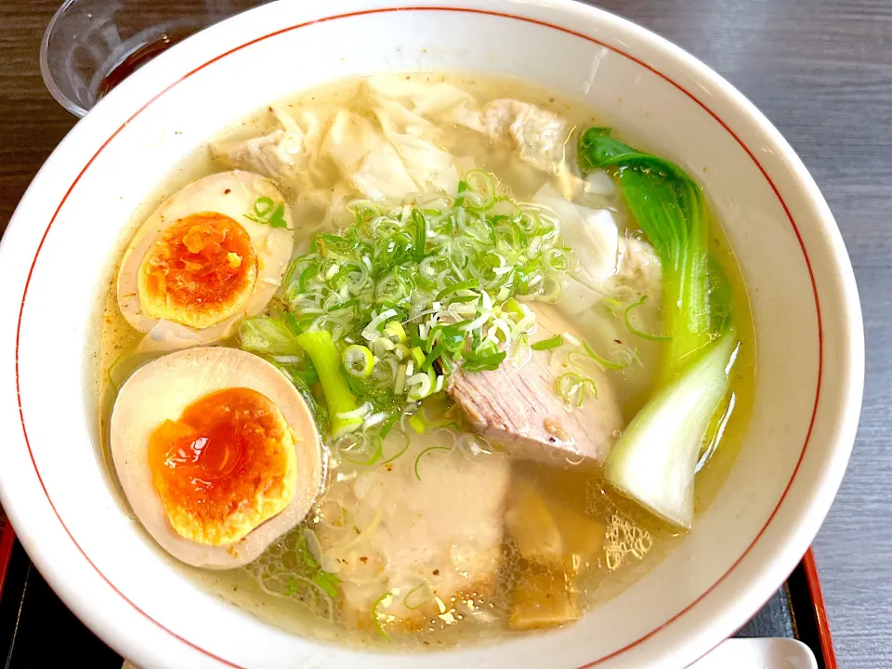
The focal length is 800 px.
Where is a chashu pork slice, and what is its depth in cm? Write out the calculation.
Pixel: (416, 532)
Edge pixels: (353, 623), (478, 452)
Size in pixels = √((478 - 353)² + (623 - 452)²) = 212 px
True size ≈ 5.0 cm
Distance = focal length · true size / size in pixels = 800 · 5.0 / 212 = 18.9 cm
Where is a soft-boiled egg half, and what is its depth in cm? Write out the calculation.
Pixel: (216, 454)
Edge pixels: (163, 356), (264, 547)
Size in pixels = √((264 - 163)² + (547 - 356)²) = 216 px
True size ≈ 5.1 cm
Distance = focal length · true size / size in pixels = 800 · 5.1 / 216 = 18.9 cm
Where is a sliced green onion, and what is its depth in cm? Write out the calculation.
Pixel: (605, 360)
Edge pixels: (570, 353), (634, 360)
Size in pixels = √((634 - 570)² + (360 - 353)²) = 64 px
True size ≈ 1.7 cm
Distance = focal length · true size / size in pixels = 800 · 1.7 / 64 = 21.2 cm
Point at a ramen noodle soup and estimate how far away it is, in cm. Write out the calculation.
Pixel: (425, 361)
Edge pixels: (104, 389), (750, 334)
Size in pixels = √((750 - 104)² + (389 - 334)²) = 648 px
True size ≈ 16.2 cm
Distance = focal length · true size / size in pixels = 800 · 16.2 / 648 = 20.0 cm
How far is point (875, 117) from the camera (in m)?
0.271
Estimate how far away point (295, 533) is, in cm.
19.2
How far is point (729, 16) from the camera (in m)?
0.289
